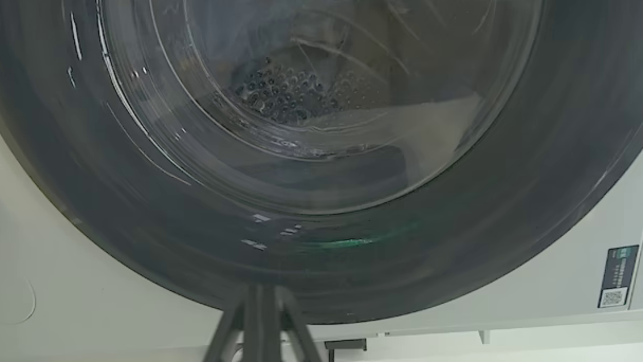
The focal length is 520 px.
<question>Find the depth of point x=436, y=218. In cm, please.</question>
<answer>40.0 cm</answer>
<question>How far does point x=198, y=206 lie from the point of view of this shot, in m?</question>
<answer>0.403 m</answer>
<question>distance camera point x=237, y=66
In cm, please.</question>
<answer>39.2 cm</answer>
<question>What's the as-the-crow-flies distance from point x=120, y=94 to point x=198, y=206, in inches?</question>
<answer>4.0 in</answer>
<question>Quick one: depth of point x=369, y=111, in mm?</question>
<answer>412 mm</answer>
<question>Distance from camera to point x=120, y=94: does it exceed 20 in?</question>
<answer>No</answer>
